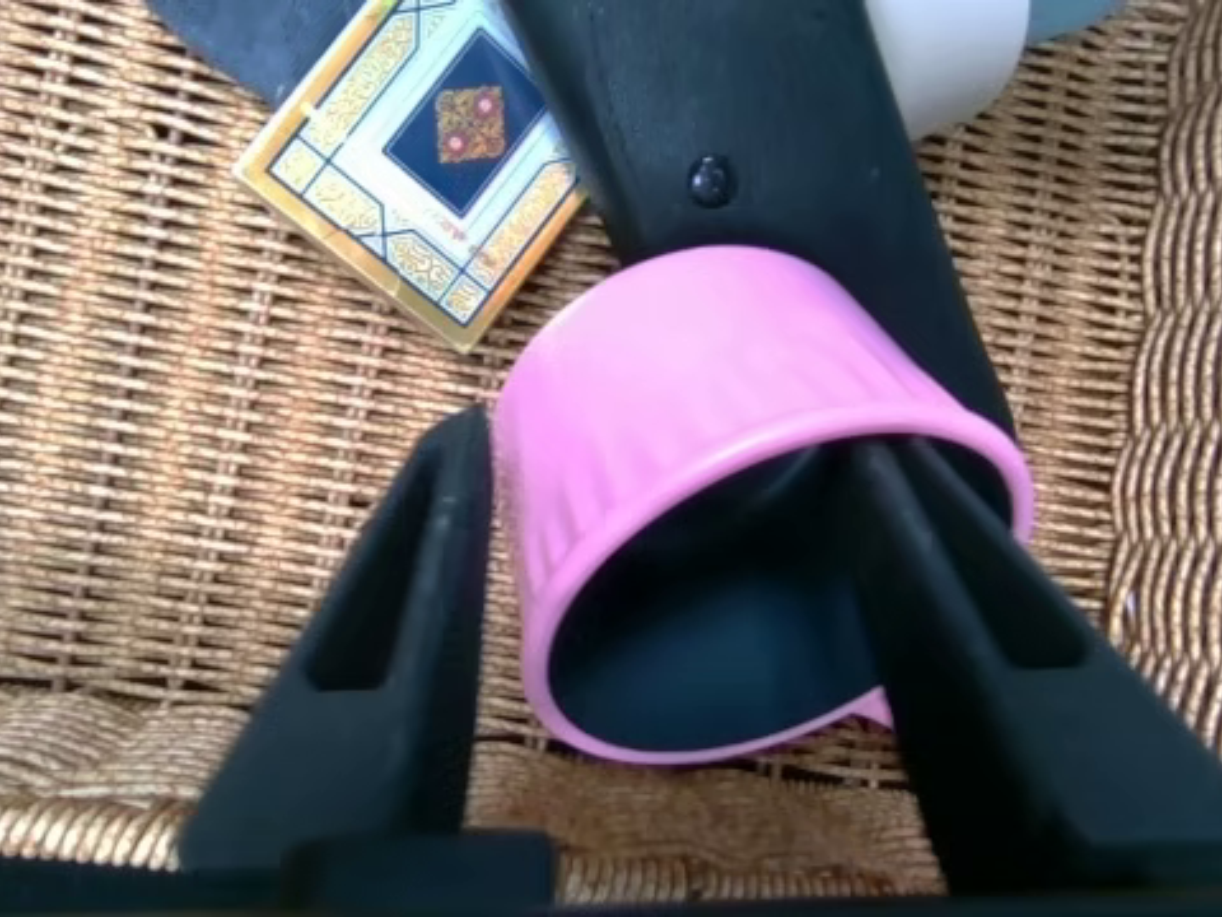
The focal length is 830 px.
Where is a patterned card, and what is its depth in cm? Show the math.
Pixel: (411, 161)
Edge pixels: (324, 58), (556, 236)
Size in the image = √((556 - 324)² + (236 - 58)²) = 292 px
True size ≈ 6.1 cm
Distance from the camera = focal length · true size / size in the image = 830 · 6.1 / 292 = 17.3 cm
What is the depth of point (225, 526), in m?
0.197
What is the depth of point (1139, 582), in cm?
21.9
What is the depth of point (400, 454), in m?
0.204
